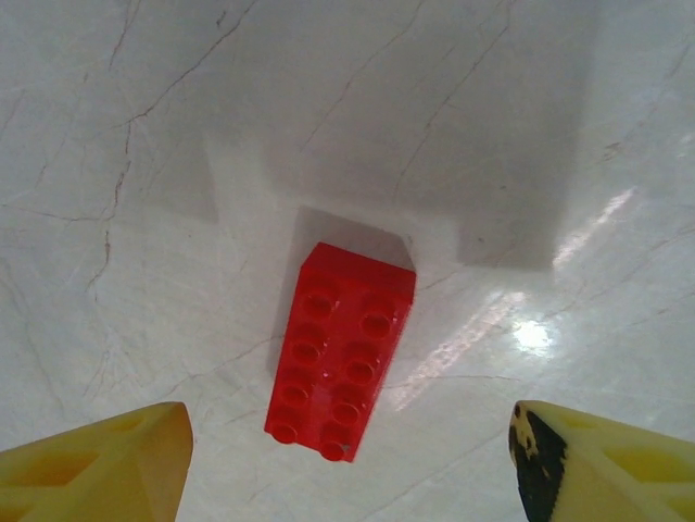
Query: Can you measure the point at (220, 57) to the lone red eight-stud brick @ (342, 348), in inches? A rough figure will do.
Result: 3 in
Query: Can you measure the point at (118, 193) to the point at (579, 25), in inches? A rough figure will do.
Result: 5 in
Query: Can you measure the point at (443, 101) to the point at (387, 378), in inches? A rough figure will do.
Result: 3 in
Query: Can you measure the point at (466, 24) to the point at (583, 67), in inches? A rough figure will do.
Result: 1 in
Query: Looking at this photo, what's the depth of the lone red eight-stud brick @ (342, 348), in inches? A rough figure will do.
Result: 5 in
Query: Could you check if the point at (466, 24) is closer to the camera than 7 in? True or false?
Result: True
